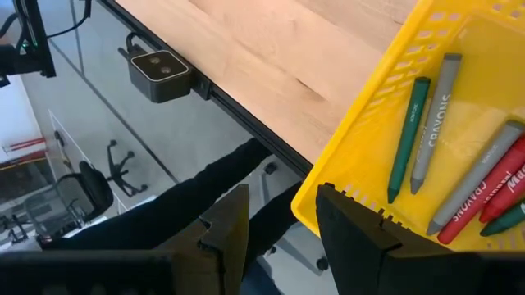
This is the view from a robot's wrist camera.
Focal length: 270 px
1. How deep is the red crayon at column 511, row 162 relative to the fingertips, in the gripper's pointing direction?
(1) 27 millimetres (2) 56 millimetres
(1) 27 millimetres
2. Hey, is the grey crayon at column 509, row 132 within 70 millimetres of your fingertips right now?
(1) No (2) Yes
(1) No
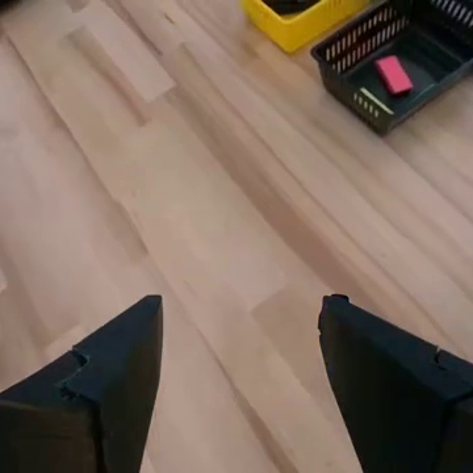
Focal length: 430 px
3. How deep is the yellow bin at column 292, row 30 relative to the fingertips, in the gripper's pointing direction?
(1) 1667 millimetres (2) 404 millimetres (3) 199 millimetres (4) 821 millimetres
(2) 404 millimetres
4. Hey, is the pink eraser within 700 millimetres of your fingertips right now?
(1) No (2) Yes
(2) Yes
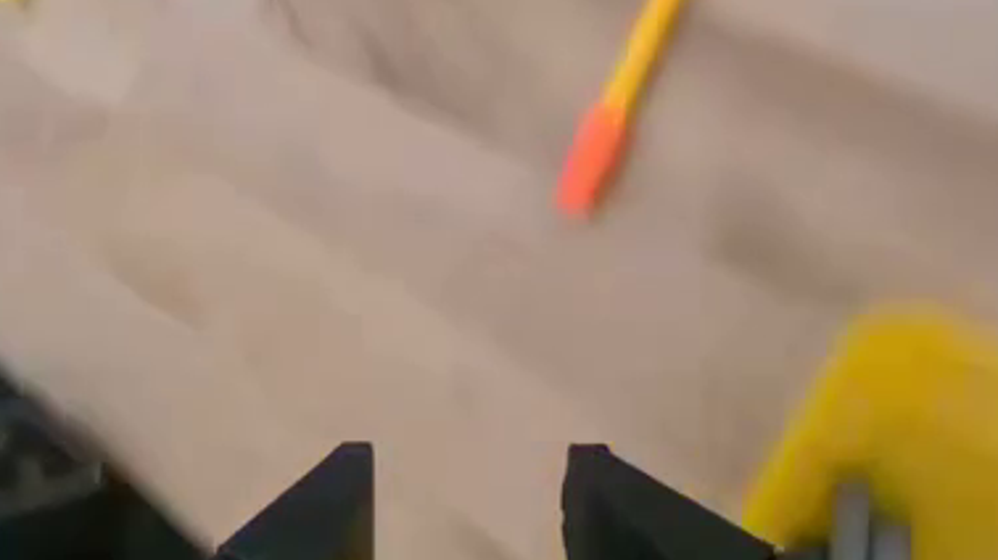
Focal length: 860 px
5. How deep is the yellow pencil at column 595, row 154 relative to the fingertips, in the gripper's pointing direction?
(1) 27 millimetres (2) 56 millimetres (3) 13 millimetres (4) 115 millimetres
(4) 115 millimetres
